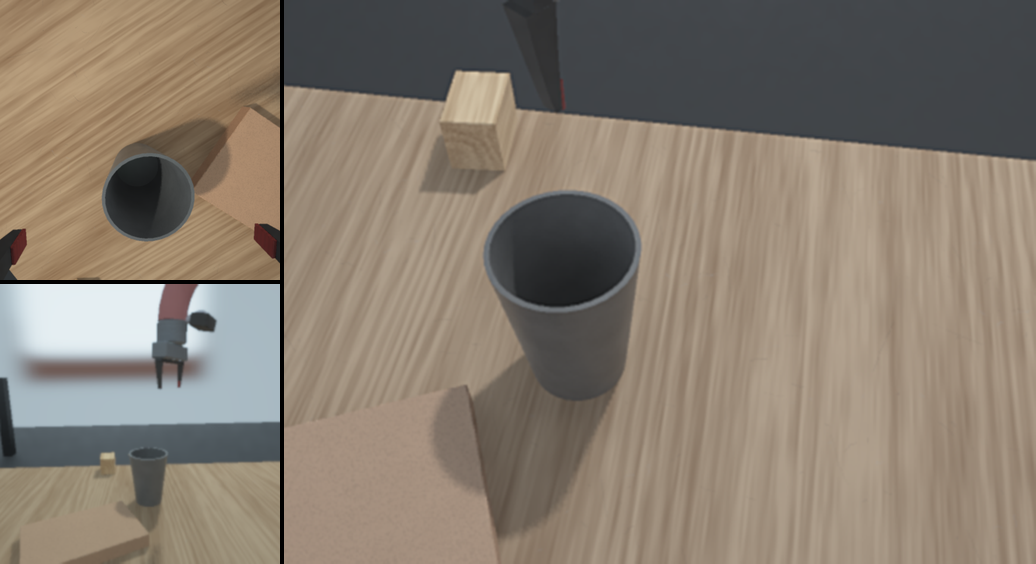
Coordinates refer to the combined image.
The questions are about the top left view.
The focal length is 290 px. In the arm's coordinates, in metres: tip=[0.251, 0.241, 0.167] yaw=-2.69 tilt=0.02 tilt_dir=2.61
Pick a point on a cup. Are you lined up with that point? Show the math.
Cup: at (147, 194)
Going straight down, the gripper lands at: (120, 134)
Error right in the image ≈ 0.031 m
Error up in the image ≈ -0.069 m
Image right, in the arm's axes = (cos(yaw), sin(yaw)) = (cos(-2.69), sin(-2.69)) = (-0.900, -0.436)
Image up, in the arm's axes = (-sin(yaw), cos(yaw)) = (0.436, -0.900)
Move = error right * image right + error up * image up = 0.031 * (-0.900, -0.436) + (-0.069) * (0.436, -0.900) = (-0.058, 0.049) m
New position = tip + move = (0.251, 0.241) + (-0.058, 0.049) = (0.193, 0.290) m
Length of the move = sqrt((-0.058)^2 + 0.049^2) = 0.076 m
Lined up (within 0.02 m)? 0.076 >= 0.02, so no
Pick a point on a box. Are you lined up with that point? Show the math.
Box: at (276, 181)
Going straight down, the gripper lands at: (120, 134)
Error right in the image ≈ 0.193 m
Error up in the image ≈ -0.060 m
Image right, in the arm's axes = (cos(yaw), sin(yaw)) = (cos(-2.69), sin(-2.69)) = (-0.900, -0.436)
Image up, in the arm's axes = (-sin(yaw), cos(yaw)) = (0.436, -0.900)
Move = error right * image right + error up * image up = 0.193 * (-0.900, -0.436) + (-0.060) * (0.436, -0.900) = (-0.200, -0.030) m
New position = tip + move = (0.251, 0.241) + (-0.200, -0.030) = (0.051, 0.211) m
Length of the move = sqrt((-0.200)^2 + (-0.030)^2) = 0.202 m
Lined up (within 0.02 m)? 0.202 >= 0.02, so no
